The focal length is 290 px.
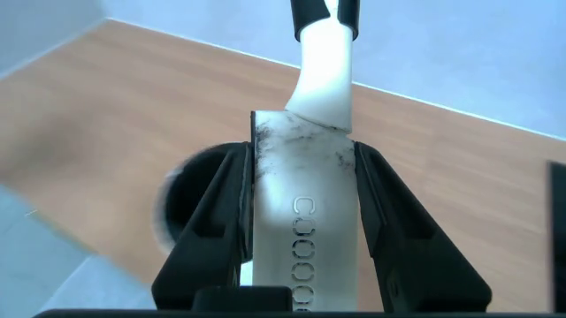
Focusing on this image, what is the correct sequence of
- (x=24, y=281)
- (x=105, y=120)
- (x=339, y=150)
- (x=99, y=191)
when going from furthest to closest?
(x=24, y=281) > (x=105, y=120) > (x=99, y=191) > (x=339, y=150)

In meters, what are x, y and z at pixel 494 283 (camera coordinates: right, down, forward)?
(0.307, 0.181, 0.411)

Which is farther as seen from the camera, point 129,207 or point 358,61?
point 358,61

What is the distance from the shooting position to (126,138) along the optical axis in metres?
0.649

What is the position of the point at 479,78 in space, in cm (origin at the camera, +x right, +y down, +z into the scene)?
(38.2, -15.5, 55.2)

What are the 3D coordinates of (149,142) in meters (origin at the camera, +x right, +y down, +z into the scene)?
(-0.295, -0.035, 0.636)

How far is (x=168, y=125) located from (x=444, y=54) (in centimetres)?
60.6

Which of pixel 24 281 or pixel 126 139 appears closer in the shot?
pixel 126 139

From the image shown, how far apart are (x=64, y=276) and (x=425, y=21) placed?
150.8 cm

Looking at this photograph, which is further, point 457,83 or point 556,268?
point 457,83

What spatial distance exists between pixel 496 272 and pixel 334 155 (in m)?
0.454

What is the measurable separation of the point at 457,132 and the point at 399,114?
124 millimetres

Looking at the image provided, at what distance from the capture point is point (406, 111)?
65.1cm

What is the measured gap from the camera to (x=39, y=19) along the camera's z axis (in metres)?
0.833

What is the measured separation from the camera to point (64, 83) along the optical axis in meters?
0.827

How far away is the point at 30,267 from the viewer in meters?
1.029

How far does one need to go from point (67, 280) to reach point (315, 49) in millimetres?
1492

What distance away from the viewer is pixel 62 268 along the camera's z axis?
1141 mm

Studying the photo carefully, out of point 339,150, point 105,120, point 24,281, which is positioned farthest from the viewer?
point 24,281

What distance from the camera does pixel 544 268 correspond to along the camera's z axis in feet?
1.398

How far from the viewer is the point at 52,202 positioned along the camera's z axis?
53.2 cm

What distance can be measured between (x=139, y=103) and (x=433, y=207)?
71.4cm

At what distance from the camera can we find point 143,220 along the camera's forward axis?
49.8 cm
